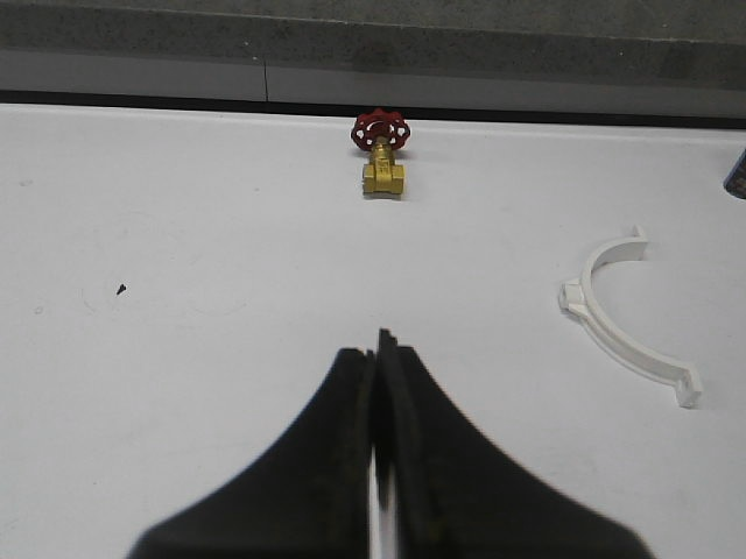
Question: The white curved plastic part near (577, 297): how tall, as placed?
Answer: It stands 1.7 centimeters high.

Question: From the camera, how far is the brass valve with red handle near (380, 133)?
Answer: Around 50.8 centimeters.

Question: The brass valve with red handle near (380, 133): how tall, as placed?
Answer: I'd say 4.0 centimeters.

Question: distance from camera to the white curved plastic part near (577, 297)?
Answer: Around 40.5 centimeters.

